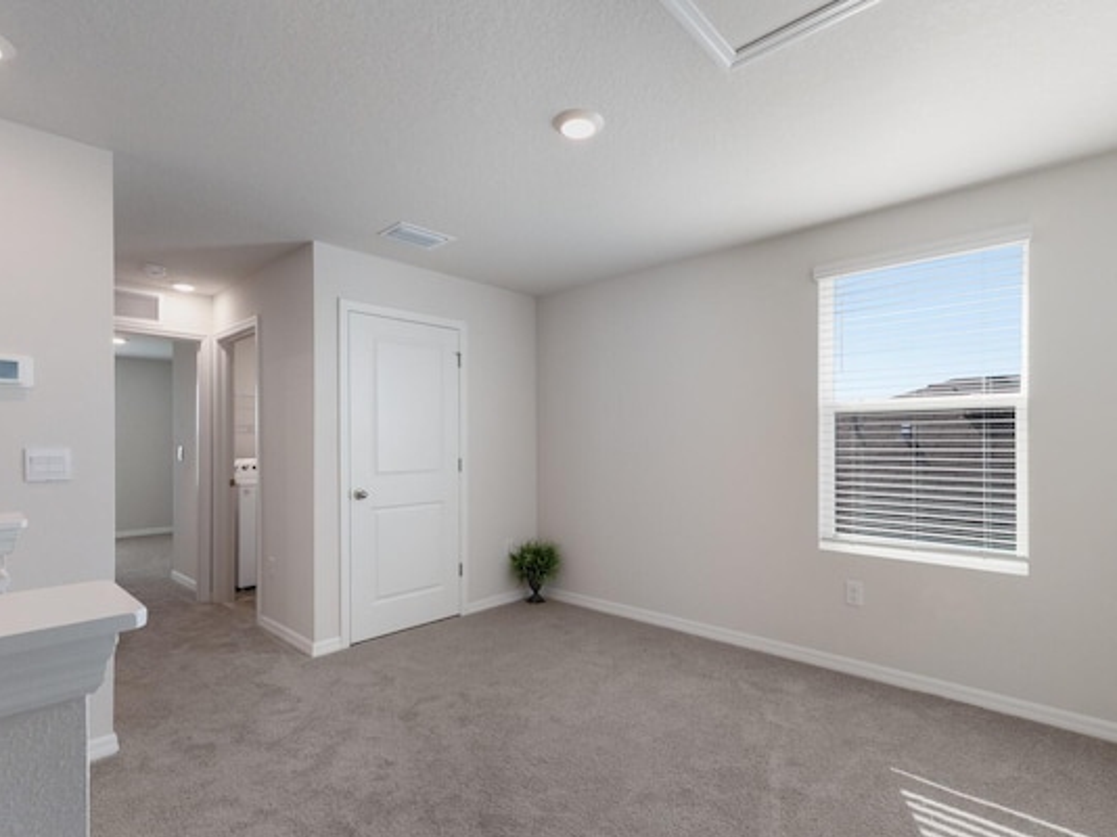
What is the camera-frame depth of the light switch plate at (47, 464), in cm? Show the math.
Edge pixels: (23, 464), (72, 464)
True size across the view ≈ 18.7 cm
Apparent size = 72 − 23 = 49 px
Focal length ≈ 600 px
Distance = focal length × true size ÷ apparent size = 600 × 18.7 ÷ 49 = 229.0 cm
